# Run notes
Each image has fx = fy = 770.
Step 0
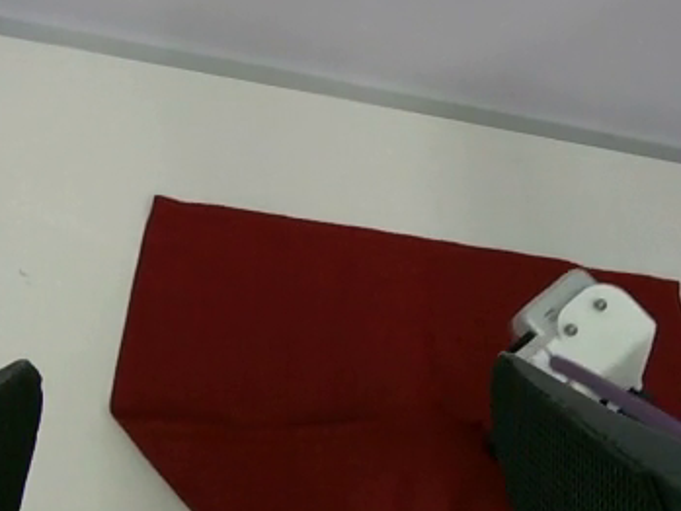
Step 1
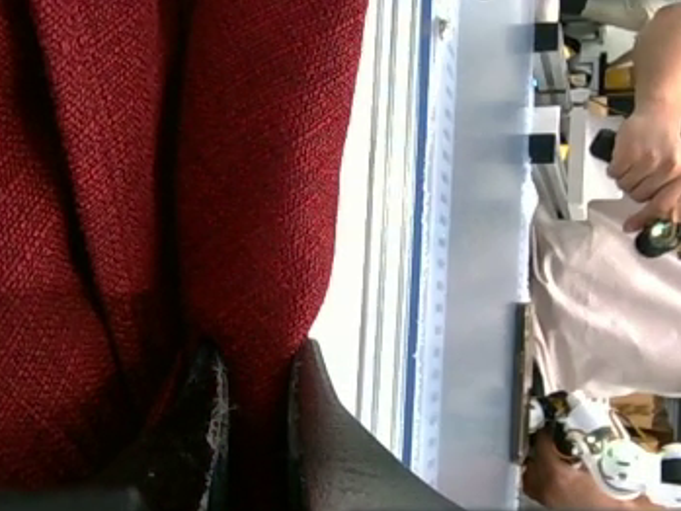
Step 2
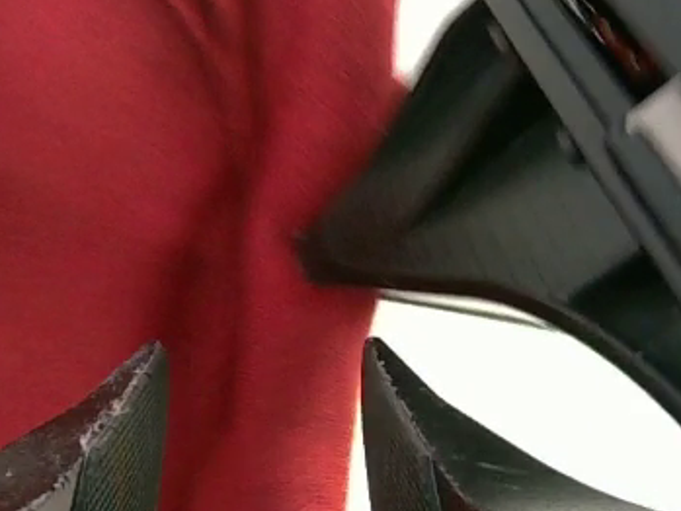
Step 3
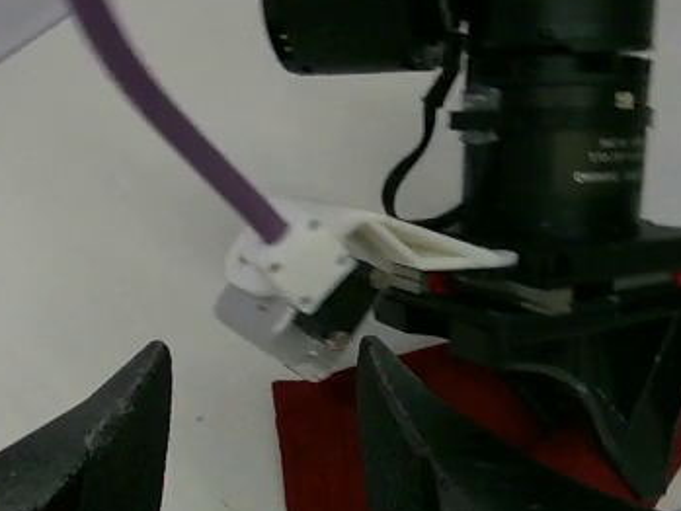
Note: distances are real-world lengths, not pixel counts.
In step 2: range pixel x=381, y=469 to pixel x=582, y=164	0.059 m.
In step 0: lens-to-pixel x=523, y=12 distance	0.685 m.
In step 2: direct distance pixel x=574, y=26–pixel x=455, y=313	0.134 m.
